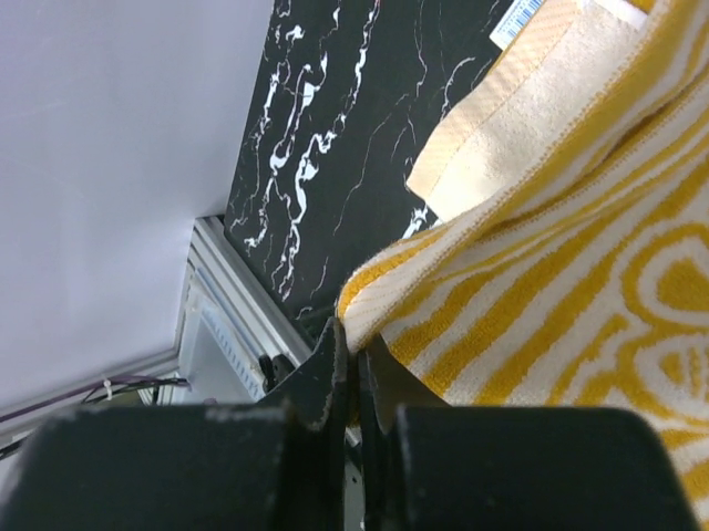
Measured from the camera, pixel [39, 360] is 55.3 cm away.
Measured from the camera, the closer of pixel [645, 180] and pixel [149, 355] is pixel [645, 180].
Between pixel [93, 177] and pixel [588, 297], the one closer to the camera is pixel [588, 297].
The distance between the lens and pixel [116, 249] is 50.6 cm.
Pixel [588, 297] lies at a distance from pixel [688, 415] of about 7.1 cm.
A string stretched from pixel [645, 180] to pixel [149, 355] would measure 70.9 cm.
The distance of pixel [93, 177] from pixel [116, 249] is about 10.8 cm.
